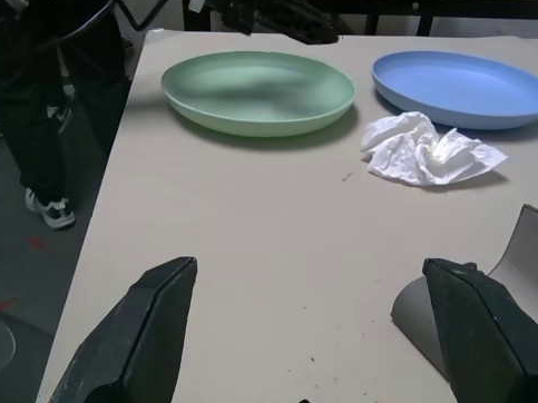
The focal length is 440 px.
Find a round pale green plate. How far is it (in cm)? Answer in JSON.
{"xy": [237, 92], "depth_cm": 44.8}
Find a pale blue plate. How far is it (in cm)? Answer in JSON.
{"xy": [462, 90], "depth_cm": 48.7}
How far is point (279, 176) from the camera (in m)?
0.331
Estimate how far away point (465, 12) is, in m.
1.103
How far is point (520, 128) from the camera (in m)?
0.434
